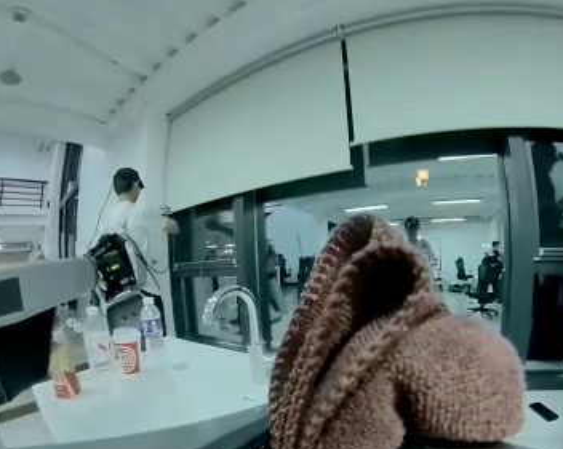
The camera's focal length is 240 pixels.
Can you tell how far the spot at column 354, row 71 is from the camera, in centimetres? 136.3 centimetres.
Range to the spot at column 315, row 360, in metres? 0.060 metres.
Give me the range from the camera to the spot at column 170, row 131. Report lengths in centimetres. 235.2 centimetres.
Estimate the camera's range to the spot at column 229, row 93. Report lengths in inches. 75.9 inches.
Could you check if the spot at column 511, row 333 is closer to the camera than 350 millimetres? No.
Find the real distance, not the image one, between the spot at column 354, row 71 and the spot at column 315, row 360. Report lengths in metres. 1.682 metres.
